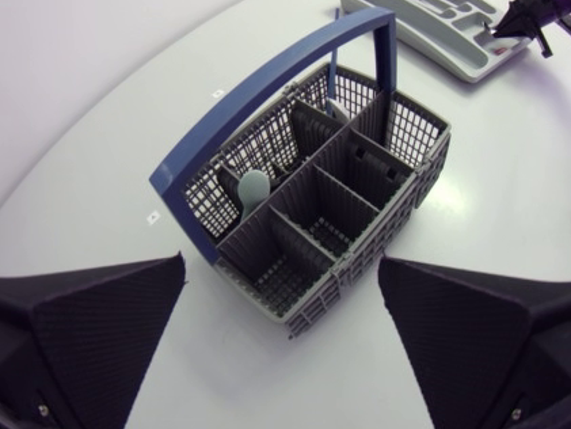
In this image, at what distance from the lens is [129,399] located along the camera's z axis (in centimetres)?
6.5

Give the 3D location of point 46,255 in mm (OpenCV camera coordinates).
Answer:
(-394, 80, 395)

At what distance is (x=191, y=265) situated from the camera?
35.1cm

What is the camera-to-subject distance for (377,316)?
29.1 cm

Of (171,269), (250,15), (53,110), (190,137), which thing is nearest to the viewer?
(171,269)

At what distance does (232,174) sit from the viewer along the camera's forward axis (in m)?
0.263

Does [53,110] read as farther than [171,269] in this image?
Yes

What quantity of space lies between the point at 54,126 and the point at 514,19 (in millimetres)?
944

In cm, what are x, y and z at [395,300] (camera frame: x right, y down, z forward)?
(3.6, 2.9, 9.3)

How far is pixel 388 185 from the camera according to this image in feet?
0.875

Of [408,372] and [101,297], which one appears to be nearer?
[101,297]

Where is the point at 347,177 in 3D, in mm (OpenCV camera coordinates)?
(63, -37, 303)

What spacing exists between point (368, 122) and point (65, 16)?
1.950 ft

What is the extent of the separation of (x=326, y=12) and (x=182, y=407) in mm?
727

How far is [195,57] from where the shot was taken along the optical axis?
0.549 meters

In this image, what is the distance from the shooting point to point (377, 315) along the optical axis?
0.957ft

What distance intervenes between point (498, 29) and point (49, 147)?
95.5 cm

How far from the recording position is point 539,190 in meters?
0.306

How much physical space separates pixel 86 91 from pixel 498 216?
77.4 centimetres

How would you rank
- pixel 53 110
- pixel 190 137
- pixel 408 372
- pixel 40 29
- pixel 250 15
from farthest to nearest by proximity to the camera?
pixel 250 15
pixel 53 110
pixel 40 29
pixel 408 372
pixel 190 137

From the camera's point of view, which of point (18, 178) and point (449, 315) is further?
point (18, 178)

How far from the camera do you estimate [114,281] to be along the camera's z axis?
64 mm

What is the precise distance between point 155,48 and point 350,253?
0.658m
